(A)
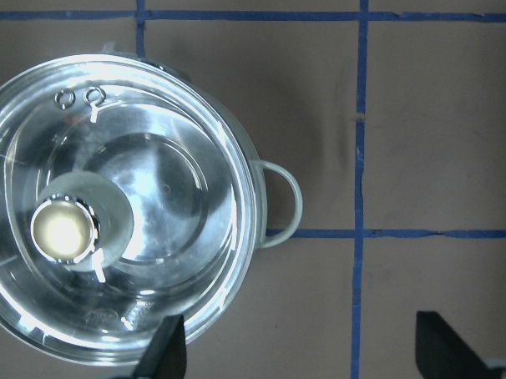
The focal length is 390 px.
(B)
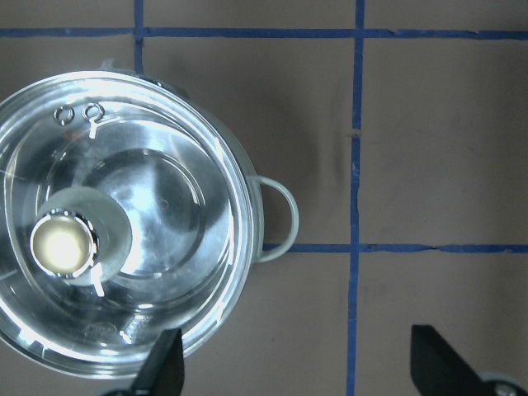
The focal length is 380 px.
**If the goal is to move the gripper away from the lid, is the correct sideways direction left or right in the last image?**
right

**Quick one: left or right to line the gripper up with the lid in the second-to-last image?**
left

